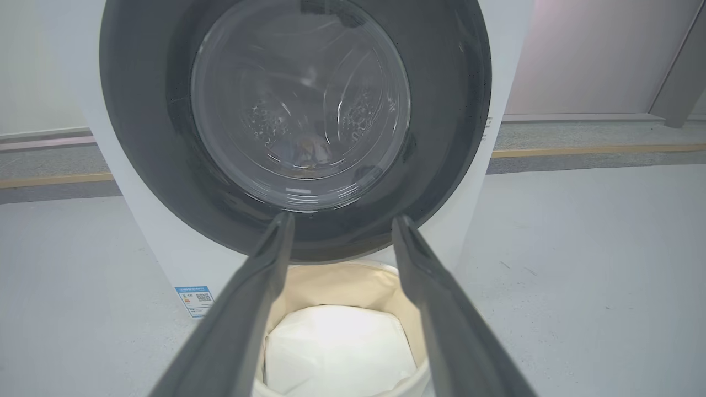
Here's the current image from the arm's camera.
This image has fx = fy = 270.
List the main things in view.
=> Front-loading washing machine, round white container, gripper fingers, sticker, floor
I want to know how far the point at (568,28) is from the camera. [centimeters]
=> It's roughly 125.3cm from the lens.
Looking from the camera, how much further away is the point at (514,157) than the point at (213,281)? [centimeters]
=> Depth difference is 74.0cm.
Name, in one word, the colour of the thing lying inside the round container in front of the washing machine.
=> White
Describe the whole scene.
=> A white front-loading washing machine with a closed, dark-rimmed round door stands on a pale floor. In front of it is a round, cream-lined container with something flat and white inside, and two dark gripper fingers reach in from the bottom of the view. A wall and a strip of grey and tan flooring or trim run across the background.
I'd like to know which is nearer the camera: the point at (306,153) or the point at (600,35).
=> The point at (306,153) is the nearer one.
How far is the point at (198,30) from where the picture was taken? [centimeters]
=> It's roughly 29.6cm from the lens.
